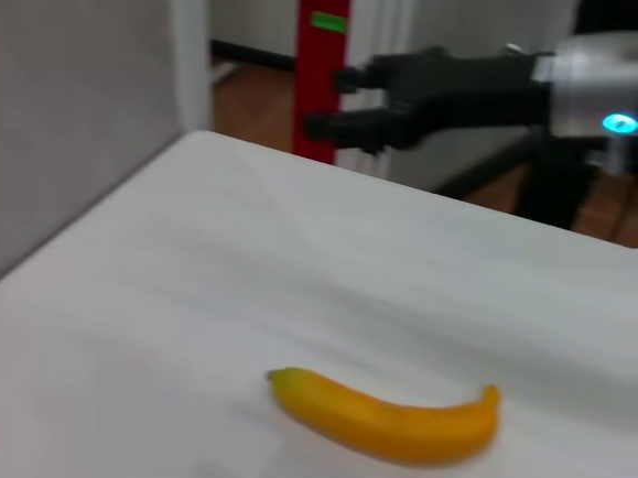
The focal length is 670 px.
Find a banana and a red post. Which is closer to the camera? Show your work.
Banana: pixel (401, 434), depth: about 49.7 cm
Red post: pixel (323, 24), depth: about 144.6 cm
Depths: 49.7 < 144.6
Closer to the camera: banana
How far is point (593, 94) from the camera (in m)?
0.352
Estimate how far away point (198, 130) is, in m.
0.880
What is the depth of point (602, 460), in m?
0.513
